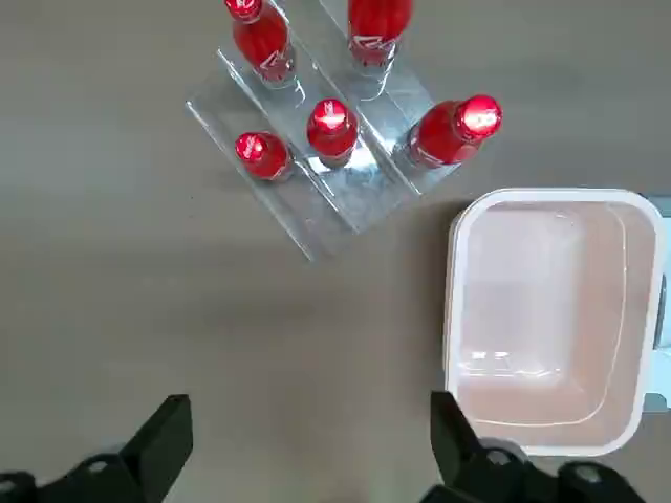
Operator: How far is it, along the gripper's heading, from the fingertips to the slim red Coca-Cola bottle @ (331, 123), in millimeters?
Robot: 186mm
